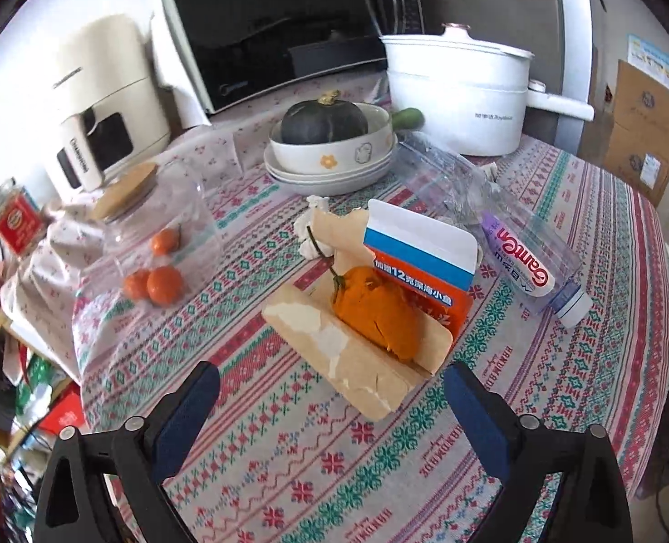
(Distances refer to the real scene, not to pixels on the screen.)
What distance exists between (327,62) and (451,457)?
507mm

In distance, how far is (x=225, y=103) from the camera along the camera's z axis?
0.992ft

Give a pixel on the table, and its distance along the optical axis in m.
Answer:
(297, 469), 0.145 m

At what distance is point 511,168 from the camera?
0.33 meters

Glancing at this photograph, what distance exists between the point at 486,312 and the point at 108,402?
1.168 ft

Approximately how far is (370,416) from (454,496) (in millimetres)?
80

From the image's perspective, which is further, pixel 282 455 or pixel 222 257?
pixel 222 257

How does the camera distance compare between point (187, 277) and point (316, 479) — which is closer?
point (316, 479)

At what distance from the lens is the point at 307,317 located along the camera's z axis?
0.18 m

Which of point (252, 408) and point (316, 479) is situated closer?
point (316, 479)

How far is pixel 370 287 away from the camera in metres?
0.17

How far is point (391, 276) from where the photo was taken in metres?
0.16

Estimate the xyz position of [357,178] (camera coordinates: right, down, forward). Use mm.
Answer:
(25, -101, 293)

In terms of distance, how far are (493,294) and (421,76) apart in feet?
0.93

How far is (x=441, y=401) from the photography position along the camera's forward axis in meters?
0.16

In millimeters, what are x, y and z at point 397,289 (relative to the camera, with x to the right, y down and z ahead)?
(38, 10, 163)

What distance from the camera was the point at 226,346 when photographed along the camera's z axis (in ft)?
0.71

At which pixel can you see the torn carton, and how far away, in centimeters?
(415, 279), 14.7 centimeters

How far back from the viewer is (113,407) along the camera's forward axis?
18.0 cm
